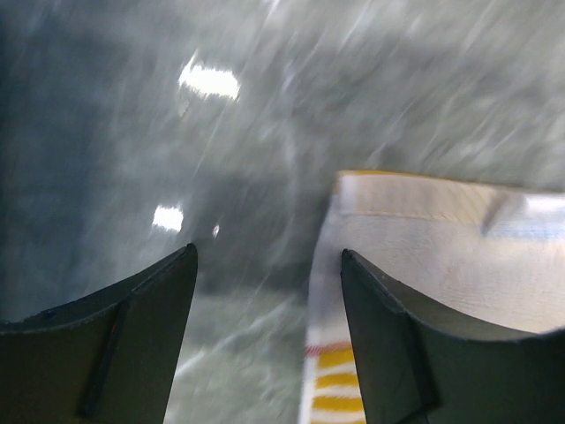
[request] Which is nearer in depth, point (117, 366) or point (290, 36)?
[reply] Point (117, 366).
[request] Point (199, 391) to point (364, 13), how far? Round it.
[reply] 19 centimeters.
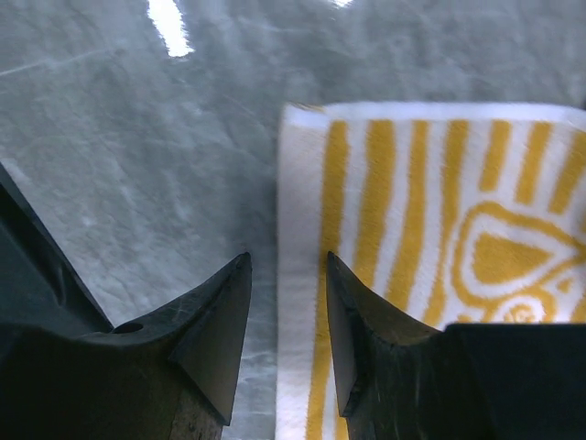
[request] Which is nearer in depth, point (279, 419) or point (164, 104)?
[reply] Point (164, 104).
[request] Point (230, 367) to point (206, 67), how far? Round it.
[reply] 10 centimeters.
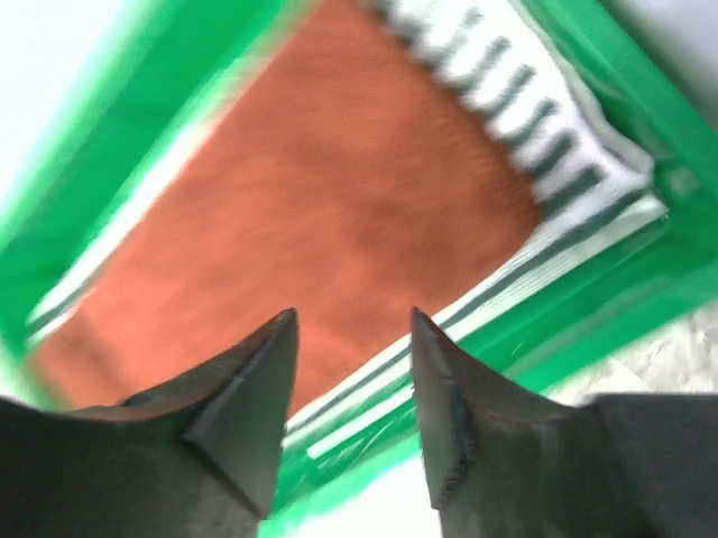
[request] Which is nearer in depth, point (513, 87) or point (654, 479)?
[reply] Point (654, 479).
[request] Point (150, 64) to point (348, 281), how far? Round it.
[reply] 15 centimeters.
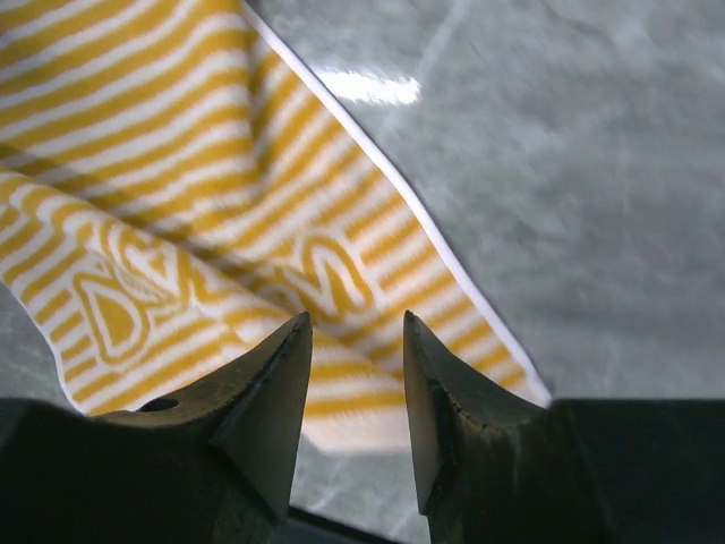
[request] Which is nearer in depth, point (248, 475) or point (358, 74)?
[reply] Point (248, 475).
[request] Point (75, 354) to point (248, 475), how far? Round it.
[reply] 30 centimeters.
